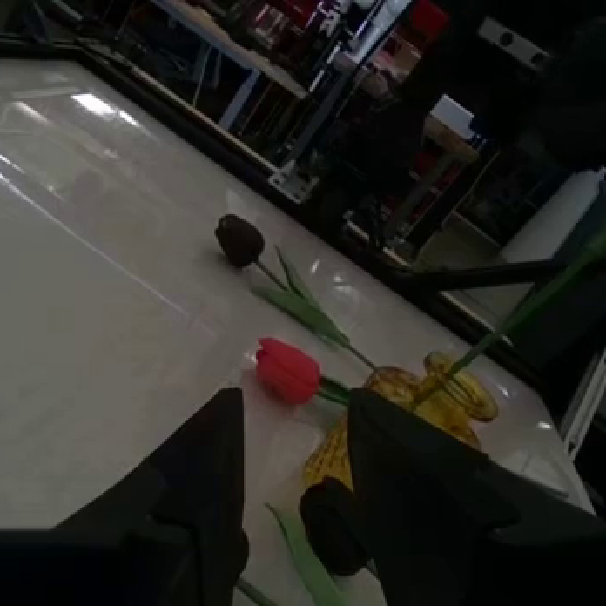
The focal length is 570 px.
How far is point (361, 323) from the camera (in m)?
0.570
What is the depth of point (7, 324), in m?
0.289
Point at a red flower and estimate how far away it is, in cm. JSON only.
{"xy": [286, 366], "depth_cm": 36.7}
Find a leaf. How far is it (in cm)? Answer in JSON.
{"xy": [286, 302], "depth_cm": 49.2}
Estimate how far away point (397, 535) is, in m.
0.079
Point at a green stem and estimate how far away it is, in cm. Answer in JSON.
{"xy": [263, 601], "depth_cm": 24.4}
